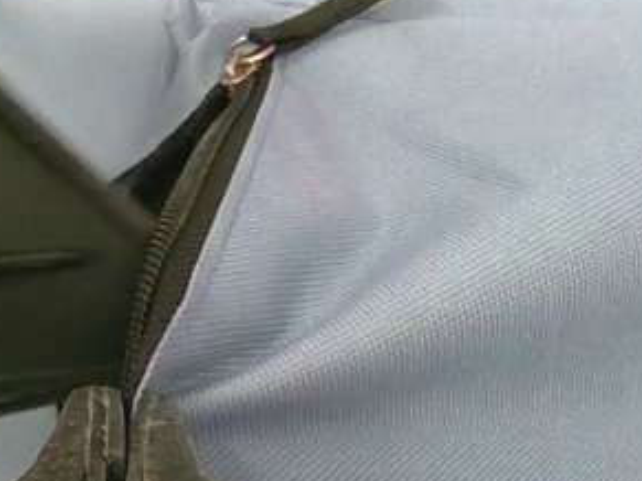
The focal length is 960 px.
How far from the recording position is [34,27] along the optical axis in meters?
0.28

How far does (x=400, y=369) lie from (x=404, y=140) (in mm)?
53

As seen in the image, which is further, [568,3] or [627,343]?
[568,3]

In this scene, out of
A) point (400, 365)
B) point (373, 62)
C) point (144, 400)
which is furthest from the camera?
point (373, 62)

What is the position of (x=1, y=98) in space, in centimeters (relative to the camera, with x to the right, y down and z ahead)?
(-4.9, -2.2, 14.2)

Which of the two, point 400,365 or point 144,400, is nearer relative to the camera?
point 144,400

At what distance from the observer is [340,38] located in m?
0.24

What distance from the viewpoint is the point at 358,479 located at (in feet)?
0.60

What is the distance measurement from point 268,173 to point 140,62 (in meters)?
0.10

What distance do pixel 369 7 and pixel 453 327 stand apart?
0.310ft

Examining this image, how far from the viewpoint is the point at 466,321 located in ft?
0.63

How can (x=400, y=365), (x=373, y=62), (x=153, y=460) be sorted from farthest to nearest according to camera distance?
(x=373, y=62)
(x=400, y=365)
(x=153, y=460)

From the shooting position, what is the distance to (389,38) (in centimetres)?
23.4

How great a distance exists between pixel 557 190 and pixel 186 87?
108 mm

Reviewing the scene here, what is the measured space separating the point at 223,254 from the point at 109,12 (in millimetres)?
133

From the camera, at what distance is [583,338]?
200 millimetres

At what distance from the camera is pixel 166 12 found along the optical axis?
274mm

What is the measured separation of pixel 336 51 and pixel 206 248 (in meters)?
0.08

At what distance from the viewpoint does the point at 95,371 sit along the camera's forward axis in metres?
0.16

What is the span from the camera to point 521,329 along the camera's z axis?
195 millimetres

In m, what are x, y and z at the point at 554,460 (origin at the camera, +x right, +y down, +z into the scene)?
(0.046, 0.044, 0.198)

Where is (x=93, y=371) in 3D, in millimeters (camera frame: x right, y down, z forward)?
(-39, 22, 158)

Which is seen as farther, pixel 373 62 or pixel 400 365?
pixel 373 62
